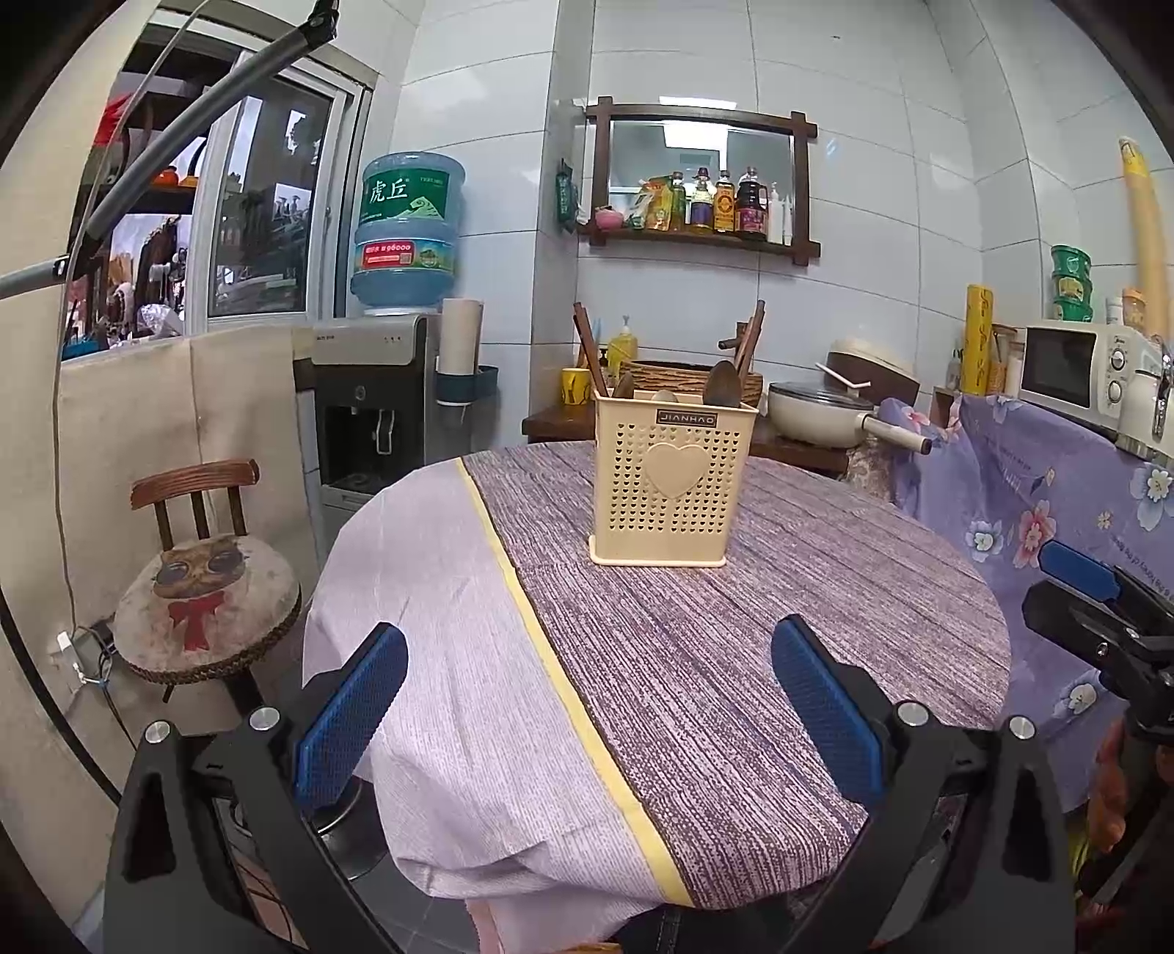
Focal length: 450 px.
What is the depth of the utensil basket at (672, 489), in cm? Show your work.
Physical span ≈ 13.0 cm
Edge pixels: (596, 475), (739, 482)
Span in pixels = √((739 − 596)² + (482 − 475)²) = 143 px
Depth = focal length × physical span ÷ span in pixels = 450 × 13.0 ÷ 143 = 40.9 cm
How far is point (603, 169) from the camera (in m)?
1.203
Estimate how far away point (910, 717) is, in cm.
6.0
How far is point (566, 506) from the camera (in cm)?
54.0
